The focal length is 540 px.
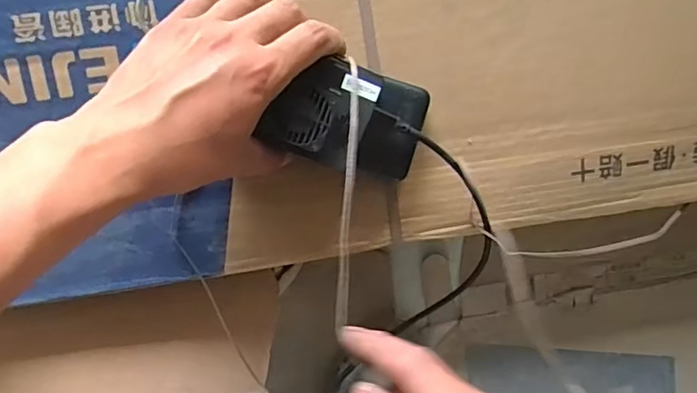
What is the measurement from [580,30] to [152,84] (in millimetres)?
336

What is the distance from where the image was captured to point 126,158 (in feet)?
0.91

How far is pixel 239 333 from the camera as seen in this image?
48.0 centimetres

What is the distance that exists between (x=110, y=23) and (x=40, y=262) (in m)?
0.21

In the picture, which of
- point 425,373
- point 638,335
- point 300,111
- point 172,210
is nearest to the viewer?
point 425,373

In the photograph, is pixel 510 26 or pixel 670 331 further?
pixel 670 331

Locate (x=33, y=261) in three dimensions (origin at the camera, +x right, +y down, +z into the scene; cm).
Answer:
(-14.8, 3.1, 25.4)

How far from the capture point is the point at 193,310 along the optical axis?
1.570ft

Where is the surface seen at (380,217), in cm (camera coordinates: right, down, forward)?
(2.6, 1.7, 44.4)

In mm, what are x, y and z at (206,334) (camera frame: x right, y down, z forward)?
(-126, 122, 479)

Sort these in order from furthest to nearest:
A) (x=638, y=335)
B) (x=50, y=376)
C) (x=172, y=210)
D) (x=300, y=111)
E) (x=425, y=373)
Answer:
(x=638, y=335) → (x=50, y=376) → (x=172, y=210) → (x=300, y=111) → (x=425, y=373)

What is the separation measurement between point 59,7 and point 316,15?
0.19 m

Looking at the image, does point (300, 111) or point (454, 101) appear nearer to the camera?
point (300, 111)

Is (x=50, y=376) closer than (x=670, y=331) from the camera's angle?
Yes

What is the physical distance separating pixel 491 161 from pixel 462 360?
23.9cm

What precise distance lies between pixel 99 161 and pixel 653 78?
16.76 inches

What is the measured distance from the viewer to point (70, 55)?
398mm

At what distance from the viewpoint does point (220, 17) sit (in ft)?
1.07

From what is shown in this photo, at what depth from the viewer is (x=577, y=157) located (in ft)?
1.47

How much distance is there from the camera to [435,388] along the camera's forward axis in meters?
0.29

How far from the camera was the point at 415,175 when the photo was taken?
442 millimetres

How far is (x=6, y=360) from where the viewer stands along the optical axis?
467 millimetres

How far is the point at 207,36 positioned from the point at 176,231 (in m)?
0.17
